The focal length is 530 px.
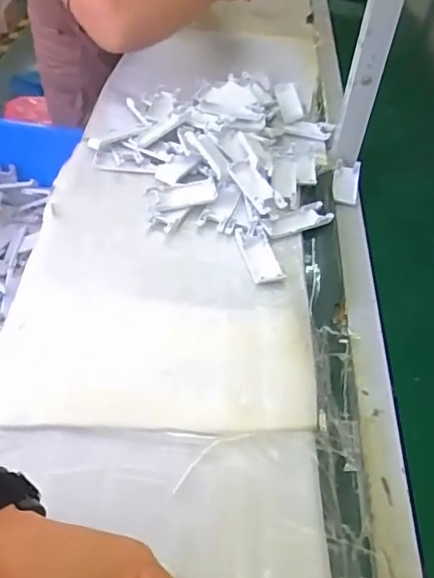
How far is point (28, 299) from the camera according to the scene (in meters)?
0.63

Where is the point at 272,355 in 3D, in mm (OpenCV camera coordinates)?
(62, 75, 596)

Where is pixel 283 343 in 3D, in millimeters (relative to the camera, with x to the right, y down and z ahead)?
(76, 63, 609)

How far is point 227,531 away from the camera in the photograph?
0.47 m

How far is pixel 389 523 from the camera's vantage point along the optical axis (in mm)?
491

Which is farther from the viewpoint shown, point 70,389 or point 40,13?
point 40,13

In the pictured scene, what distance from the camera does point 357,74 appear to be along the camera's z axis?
31.90 inches

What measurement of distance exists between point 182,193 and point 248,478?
1.403ft

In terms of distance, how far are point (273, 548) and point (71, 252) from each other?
43.1 centimetres

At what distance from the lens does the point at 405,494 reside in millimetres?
512

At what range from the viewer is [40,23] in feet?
3.49

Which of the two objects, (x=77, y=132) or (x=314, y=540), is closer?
(x=314, y=540)

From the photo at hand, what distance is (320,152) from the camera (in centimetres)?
90.2

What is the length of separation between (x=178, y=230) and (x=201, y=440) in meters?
0.32

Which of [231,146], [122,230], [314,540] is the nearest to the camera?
[314,540]

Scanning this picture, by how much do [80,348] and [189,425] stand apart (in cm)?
15.6

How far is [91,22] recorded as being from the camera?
89.1 cm

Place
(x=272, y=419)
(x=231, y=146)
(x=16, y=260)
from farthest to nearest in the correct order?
(x=16, y=260)
(x=231, y=146)
(x=272, y=419)

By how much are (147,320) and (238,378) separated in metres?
0.13

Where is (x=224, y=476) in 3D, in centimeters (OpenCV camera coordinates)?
(0.7, 18.0, 50.4)

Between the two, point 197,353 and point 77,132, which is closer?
point 197,353

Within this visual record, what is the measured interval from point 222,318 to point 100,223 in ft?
0.76

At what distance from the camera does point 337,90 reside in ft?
3.49
